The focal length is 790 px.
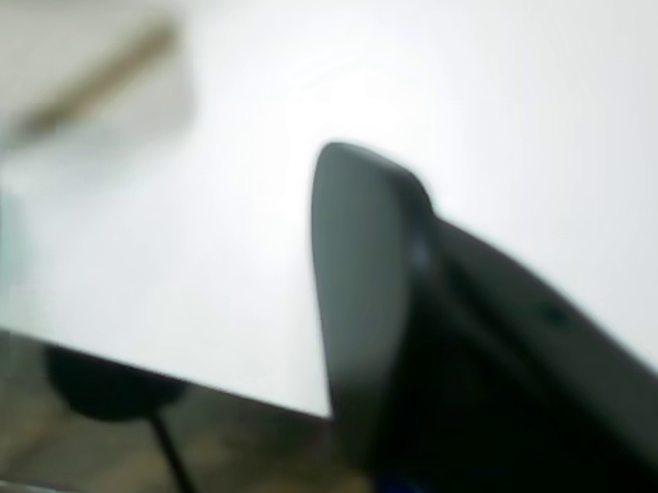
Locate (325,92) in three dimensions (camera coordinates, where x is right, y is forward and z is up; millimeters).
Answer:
(-1, 139, 27)

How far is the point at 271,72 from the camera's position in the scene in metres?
0.132

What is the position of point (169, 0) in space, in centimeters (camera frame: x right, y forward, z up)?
(-2.4, 11.7, 3.7)

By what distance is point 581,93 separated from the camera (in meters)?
0.167

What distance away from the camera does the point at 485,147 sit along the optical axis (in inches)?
6.38

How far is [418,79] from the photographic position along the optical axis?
147mm

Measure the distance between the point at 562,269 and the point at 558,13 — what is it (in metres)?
0.060

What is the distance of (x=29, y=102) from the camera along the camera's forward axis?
0.371 feet

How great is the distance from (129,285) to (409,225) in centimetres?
6.6

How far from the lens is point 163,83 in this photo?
4.85 inches

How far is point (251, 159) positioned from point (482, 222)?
0.184 feet

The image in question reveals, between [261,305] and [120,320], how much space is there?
0.028m

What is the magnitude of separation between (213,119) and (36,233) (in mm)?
35

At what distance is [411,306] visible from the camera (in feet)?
0.288

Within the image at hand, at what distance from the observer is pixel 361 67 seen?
140 mm

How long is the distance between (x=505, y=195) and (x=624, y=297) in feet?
0.171

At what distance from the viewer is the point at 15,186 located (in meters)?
0.118

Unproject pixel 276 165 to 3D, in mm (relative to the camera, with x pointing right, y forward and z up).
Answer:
(-10, 141, 14)
